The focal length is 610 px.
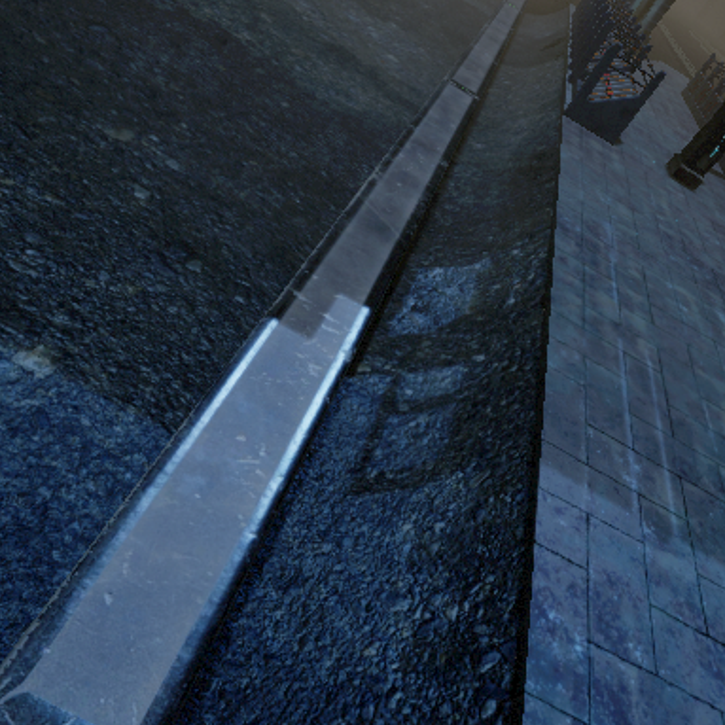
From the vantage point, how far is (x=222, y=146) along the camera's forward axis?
6892mm

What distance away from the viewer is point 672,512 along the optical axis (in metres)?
4.12

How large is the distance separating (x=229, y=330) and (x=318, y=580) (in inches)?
87.5

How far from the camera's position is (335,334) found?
4.44 m

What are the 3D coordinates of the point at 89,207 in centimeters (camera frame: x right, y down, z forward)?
(-236, -136, 533)

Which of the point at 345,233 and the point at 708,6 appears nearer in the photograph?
the point at 345,233

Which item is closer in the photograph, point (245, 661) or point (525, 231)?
point (245, 661)

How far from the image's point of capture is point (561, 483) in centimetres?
383

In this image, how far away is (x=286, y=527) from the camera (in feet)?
13.2

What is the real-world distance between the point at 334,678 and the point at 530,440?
1.96 metres

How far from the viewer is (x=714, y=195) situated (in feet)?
35.5

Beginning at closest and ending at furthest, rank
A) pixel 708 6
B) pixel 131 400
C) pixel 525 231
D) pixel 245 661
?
pixel 245 661, pixel 131 400, pixel 525 231, pixel 708 6

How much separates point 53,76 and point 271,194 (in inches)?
99.5

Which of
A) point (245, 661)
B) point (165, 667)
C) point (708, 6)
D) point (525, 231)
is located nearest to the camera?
point (165, 667)

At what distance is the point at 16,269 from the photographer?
15.0 ft

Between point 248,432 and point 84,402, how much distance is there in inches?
51.2

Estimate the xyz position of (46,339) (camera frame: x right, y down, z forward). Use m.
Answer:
(-2.18, -0.16, 4.27)

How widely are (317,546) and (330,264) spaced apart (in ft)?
7.38

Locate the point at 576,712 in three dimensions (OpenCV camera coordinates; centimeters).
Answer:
(100, 162, 282)

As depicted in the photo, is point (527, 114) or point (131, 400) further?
point (527, 114)

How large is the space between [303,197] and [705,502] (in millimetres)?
4997

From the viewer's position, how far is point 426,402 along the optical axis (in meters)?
5.00

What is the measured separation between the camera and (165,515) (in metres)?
3.02
